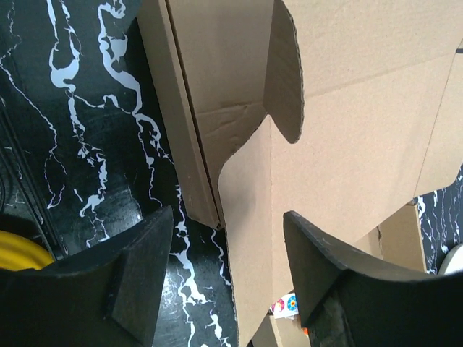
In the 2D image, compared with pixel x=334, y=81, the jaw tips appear lower.
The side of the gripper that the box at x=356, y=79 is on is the right.
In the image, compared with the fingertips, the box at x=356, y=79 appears higher.
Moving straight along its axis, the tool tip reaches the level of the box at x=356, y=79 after 0.097m.
